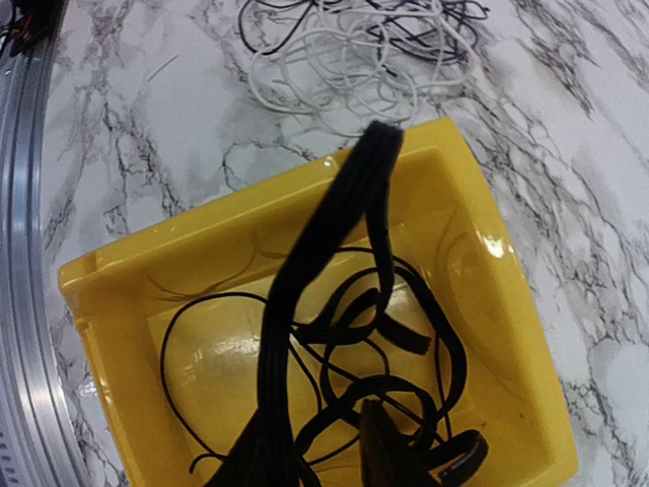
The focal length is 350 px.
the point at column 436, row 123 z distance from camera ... 0.09 m
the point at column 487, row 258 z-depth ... 0.09 m
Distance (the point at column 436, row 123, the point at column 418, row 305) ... 0.09 m
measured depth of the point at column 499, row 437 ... 0.10 m
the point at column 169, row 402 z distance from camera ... 0.16 m
